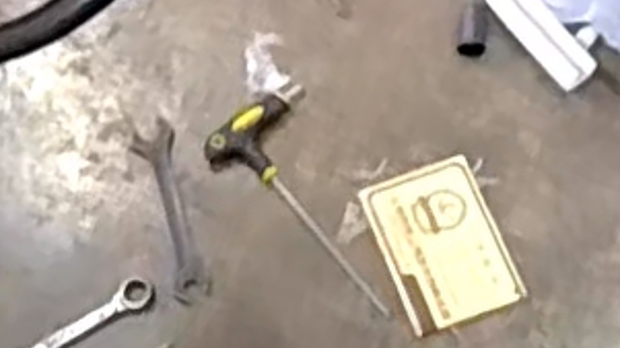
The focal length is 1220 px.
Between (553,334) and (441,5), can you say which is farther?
(441,5)

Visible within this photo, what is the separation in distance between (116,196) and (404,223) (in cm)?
23.8

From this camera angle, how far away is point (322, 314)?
0.969 metres

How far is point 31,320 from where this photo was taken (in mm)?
970

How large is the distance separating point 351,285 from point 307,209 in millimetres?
73

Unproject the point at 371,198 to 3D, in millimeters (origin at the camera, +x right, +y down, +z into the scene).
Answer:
(50, 20, 998)

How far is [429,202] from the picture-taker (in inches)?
39.10

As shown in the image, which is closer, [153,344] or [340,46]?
[153,344]

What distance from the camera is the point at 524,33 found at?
103.4 centimetres

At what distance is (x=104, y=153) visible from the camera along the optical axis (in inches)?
40.40

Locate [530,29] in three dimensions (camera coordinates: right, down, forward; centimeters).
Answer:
(18.5, -12.1, 103.5)

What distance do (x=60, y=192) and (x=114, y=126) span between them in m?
0.074

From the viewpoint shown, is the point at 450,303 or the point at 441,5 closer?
the point at 450,303

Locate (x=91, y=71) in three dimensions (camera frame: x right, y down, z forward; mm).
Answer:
(-188, -88, 1057)

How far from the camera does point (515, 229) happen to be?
98.8 centimetres

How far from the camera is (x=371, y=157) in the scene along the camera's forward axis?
101.3 cm

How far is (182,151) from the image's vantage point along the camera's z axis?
1022mm

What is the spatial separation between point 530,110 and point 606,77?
80 millimetres

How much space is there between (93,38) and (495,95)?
1.146 ft

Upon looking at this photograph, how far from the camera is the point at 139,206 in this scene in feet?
3.299

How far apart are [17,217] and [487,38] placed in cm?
42.5
